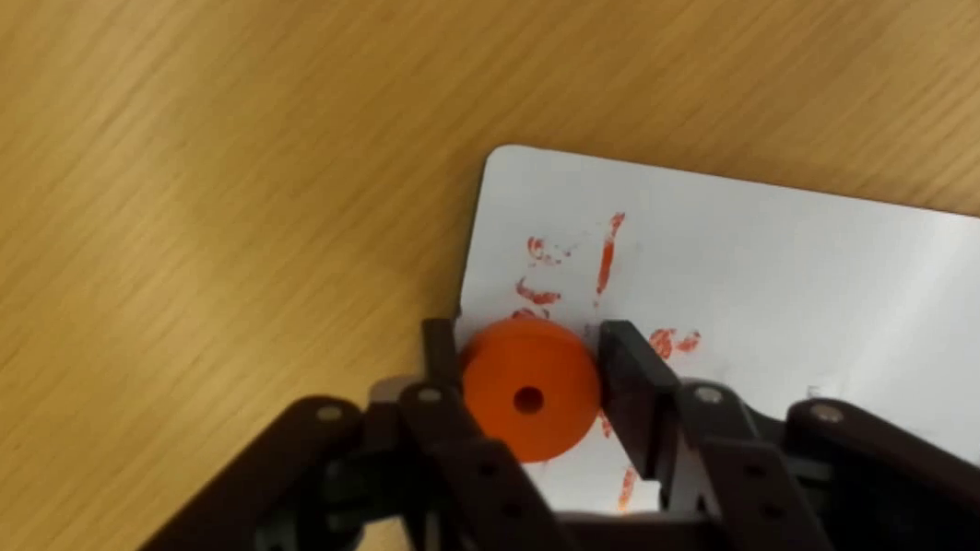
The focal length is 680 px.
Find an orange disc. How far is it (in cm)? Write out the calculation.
Pixel: (528, 376)
Edges: (492, 325), (572, 445)
Size in pixels = √((572 - 492)² + (445 - 325)²) = 144 px
Real size ≈ 3.6 cm
Depth = focal length × real size / size in pixels = 680 × 3.6 / 144 = 17.0 cm
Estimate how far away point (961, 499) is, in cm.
9.7
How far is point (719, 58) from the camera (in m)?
0.162
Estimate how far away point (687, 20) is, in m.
0.160
